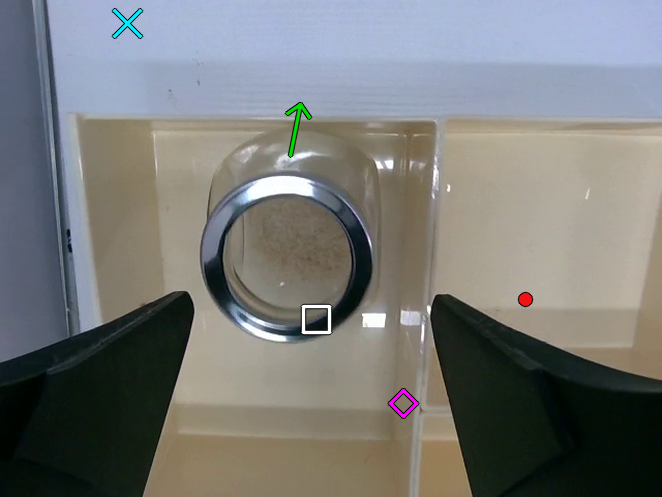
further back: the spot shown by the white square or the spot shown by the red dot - The spot shown by the red dot.
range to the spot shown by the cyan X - 0.235 meters.
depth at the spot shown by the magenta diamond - 0.265 meters.
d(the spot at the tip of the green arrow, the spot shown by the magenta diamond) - 0.201 meters.
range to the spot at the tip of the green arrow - 0.244 meters.
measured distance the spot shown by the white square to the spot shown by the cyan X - 0.211 meters.
